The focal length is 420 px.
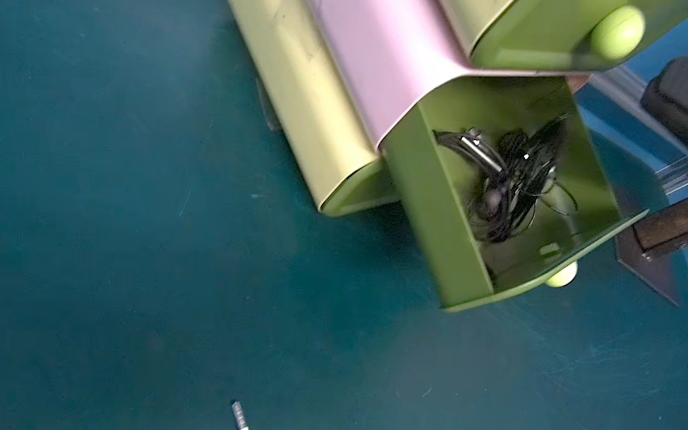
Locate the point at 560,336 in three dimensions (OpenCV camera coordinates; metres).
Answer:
(0.217, 0.117, 0.418)

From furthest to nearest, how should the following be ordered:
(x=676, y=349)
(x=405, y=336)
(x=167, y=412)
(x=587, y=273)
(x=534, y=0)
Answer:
(x=676, y=349)
(x=587, y=273)
(x=405, y=336)
(x=167, y=412)
(x=534, y=0)

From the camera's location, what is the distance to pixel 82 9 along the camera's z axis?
297 millimetres

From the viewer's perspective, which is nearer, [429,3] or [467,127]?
[429,3]

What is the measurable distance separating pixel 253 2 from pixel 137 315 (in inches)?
8.93

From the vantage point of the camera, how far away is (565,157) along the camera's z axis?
355 millimetres

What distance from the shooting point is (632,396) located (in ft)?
1.443

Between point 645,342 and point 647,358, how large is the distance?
0.72 inches

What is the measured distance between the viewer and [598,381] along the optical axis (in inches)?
16.55

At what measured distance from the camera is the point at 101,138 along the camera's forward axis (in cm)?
26.3

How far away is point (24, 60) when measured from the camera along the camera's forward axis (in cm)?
26.0

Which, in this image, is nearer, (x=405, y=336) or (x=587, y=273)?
(x=405, y=336)

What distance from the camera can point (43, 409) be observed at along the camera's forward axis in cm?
18.8

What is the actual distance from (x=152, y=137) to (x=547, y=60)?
0.247 metres

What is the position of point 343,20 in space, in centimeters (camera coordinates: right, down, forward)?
(-0.1, -10.5, 25.8)

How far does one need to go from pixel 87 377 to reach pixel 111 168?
4.69 inches

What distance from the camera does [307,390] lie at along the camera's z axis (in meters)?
0.259

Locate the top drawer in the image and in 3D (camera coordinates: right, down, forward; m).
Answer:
[569, 37], at (0.118, -0.085, 0.235)
